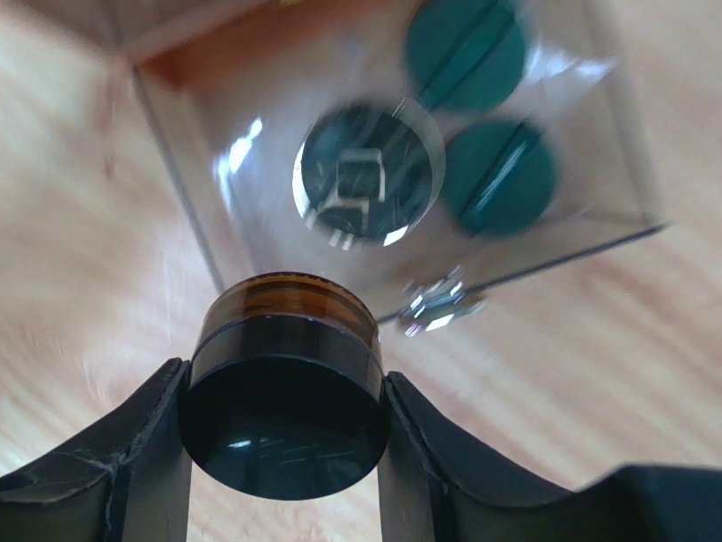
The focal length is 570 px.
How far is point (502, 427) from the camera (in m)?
0.28
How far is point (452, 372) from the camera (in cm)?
28.1
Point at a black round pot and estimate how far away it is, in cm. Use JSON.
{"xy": [285, 421], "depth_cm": 12.0}
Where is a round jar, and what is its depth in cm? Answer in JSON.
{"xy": [367, 172], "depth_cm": 21.2}
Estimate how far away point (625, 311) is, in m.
0.27
